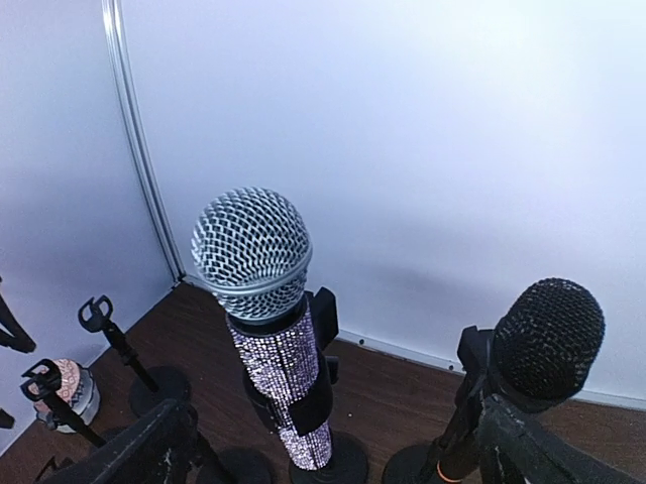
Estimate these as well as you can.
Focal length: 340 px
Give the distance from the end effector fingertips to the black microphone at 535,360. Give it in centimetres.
It's 8.0 cm.
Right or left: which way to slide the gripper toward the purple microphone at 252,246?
Hmm, left.
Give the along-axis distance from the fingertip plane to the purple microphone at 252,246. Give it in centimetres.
About 4.8 cm.
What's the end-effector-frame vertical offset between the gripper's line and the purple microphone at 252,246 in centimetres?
Target offset 3.6 cm up.
